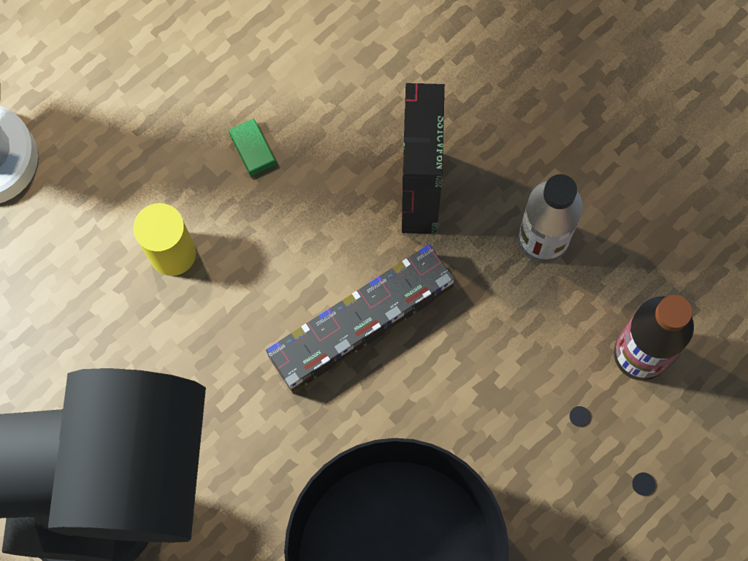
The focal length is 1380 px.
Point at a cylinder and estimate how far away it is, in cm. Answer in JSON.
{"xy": [164, 239], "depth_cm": 133.6}
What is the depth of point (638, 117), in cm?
145.7
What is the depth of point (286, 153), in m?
1.452
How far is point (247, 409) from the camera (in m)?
1.379
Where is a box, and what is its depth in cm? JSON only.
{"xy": [360, 318], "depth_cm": 136.2}
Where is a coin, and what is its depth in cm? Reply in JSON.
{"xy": [579, 416], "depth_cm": 137.1}
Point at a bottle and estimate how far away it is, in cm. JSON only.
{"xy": [550, 219], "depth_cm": 130.1}
